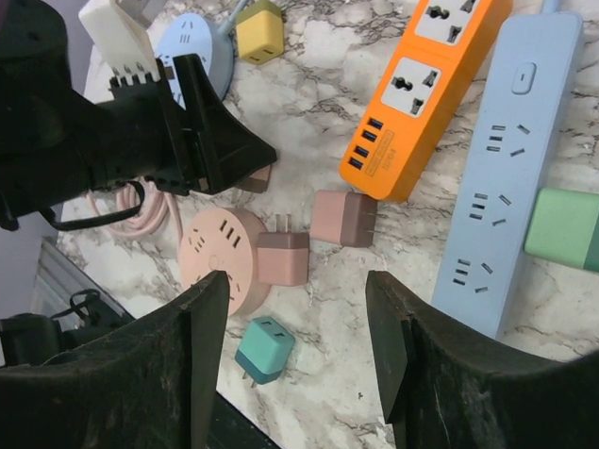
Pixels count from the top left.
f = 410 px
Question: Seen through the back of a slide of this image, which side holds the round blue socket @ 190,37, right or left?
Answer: right

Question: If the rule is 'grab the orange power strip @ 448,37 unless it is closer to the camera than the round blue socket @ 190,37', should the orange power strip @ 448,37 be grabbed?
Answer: no

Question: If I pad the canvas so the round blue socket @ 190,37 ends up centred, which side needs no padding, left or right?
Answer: right

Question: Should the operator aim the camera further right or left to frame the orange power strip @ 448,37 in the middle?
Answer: right

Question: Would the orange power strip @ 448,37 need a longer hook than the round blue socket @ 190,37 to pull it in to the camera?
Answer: no

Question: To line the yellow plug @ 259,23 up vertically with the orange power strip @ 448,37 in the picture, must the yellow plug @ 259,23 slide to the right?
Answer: yes

